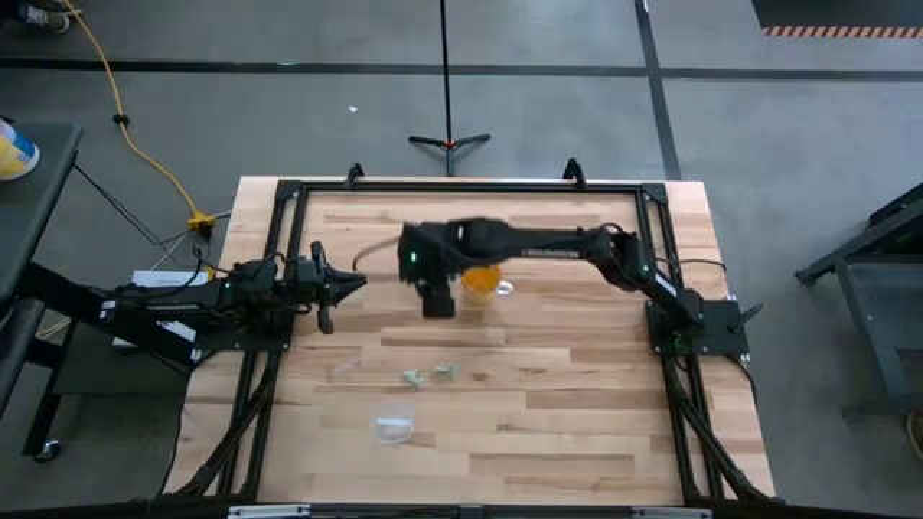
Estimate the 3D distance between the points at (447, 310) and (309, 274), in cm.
25.9
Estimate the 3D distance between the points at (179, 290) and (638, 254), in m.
0.822
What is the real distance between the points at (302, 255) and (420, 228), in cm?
25.6
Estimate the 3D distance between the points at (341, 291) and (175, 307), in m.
0.306
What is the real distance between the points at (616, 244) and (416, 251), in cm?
33.5
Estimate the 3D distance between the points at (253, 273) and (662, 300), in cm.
73.6
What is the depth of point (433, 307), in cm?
84.5
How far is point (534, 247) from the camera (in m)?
0.715
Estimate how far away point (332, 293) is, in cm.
86.7
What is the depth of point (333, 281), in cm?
91.4
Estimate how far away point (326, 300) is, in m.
0.865
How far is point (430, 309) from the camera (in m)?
0.842
